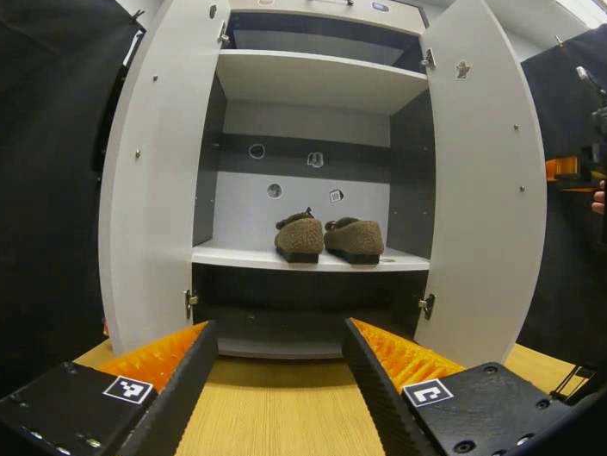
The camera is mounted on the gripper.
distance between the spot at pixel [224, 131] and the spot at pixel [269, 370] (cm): 69
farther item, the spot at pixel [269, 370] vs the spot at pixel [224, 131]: spot at pixel [224, 131]
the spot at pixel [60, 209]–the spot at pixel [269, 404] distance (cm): 82
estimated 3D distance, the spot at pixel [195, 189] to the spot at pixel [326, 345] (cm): 45
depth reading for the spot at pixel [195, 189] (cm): 46
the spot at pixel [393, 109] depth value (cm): 66
